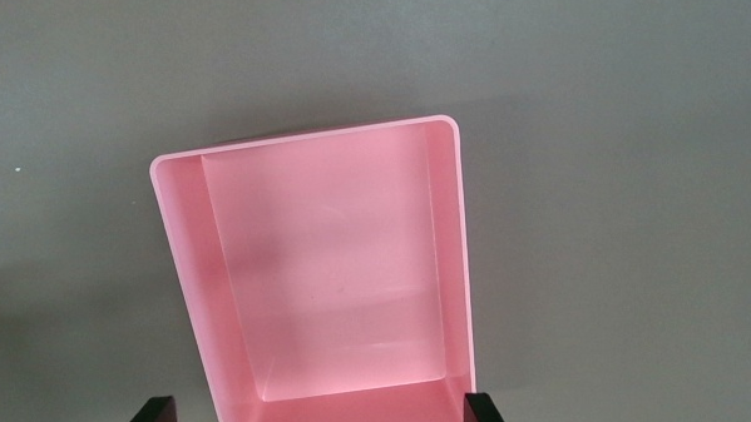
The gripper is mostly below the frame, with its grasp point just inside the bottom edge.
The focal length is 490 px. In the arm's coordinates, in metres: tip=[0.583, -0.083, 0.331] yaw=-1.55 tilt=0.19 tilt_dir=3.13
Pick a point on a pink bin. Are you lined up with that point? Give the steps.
Pink bin: at (317, 242)
Spot straight below the gripper: (339, 185)
Error right in the image ≈ -0.023 m
Error up in the image ≈ -0.060 m
Image right, in the arm's axes = (cos(yaw), sin(yaw)) = (cos(-1.55), sin(-1.55)) = (0.021, -1.000)
Image up, in the arm's axes = (-sin(yaw), cos(yaw)) = (1.000, 0.021)
Move = error right · image right + error up · image up = -0.023 · (0.021, -1.000) + (-0.060) · (1.000, 0.021) = (-0.060, 0.022) m
Target = tip + move = (0.583, -0.083) + (-0.060, 0.022) = (0.523, -0.061) m
Length of the move = √((-0.060)² + 0.022²) = 0.064 m
Lined up (within 0.02 m)? 0.064 ≥ 0.02, so no
